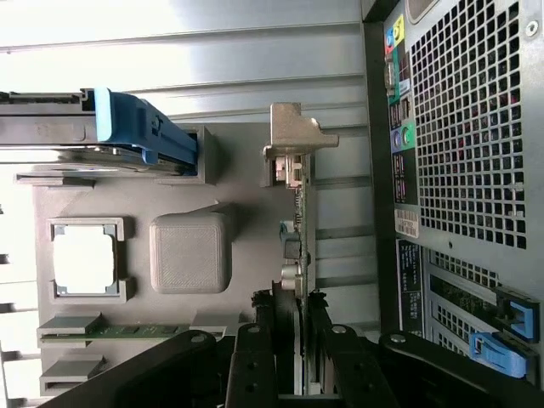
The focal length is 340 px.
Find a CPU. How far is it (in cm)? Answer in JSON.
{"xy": [83, 259], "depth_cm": 24.4}
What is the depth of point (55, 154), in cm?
11.2
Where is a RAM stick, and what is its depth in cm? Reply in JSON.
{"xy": [111, 331], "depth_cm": 25.0}
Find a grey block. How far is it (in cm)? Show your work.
Location: (191, 251)
Endpoints: (190, 212), (190, 293)
Size in the image = 293 − 212 = 81 px
Actual size ≈ 3.0 cm
Distance from the camera = focal length × actual size / size in the image = 340 × 3.0 / 81 = 12.6 cm
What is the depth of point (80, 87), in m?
0.26
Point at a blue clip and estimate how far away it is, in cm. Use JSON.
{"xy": [139, 128], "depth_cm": 11.3}
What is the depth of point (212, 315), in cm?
26.1
